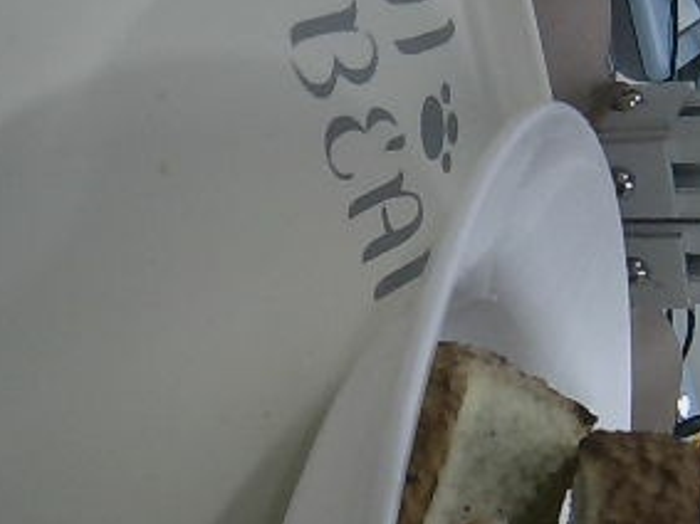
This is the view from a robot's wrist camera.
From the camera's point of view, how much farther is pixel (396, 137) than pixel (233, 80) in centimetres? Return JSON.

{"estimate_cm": 5.0}

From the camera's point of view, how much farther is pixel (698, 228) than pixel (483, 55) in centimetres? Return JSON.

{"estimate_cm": 5.9}

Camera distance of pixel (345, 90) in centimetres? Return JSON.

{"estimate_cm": 24.4}

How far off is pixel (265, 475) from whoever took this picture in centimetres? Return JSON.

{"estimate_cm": 22.4}

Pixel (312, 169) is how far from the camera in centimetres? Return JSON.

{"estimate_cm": 23.5}

